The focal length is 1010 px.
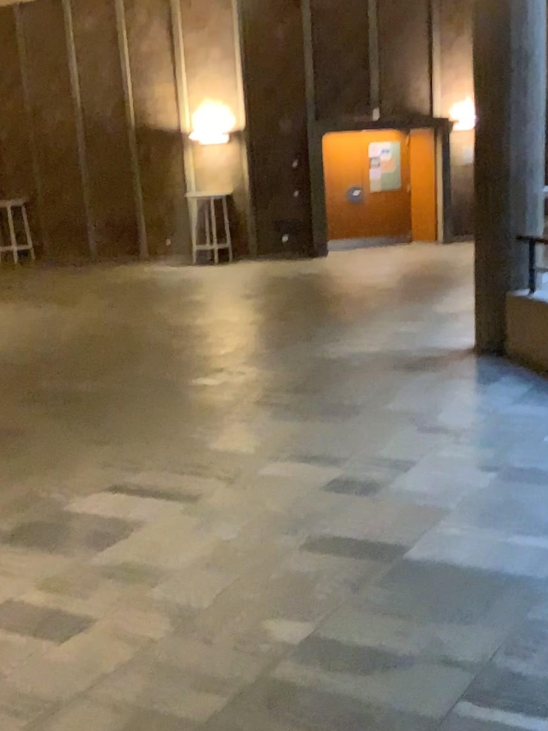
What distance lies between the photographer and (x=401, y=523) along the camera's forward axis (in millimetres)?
4387

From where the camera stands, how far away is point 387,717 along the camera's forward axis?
2838mm

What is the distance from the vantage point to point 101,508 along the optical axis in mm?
4785

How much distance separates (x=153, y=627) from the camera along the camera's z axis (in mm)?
3517

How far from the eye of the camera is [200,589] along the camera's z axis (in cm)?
381

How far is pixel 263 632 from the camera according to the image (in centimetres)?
343
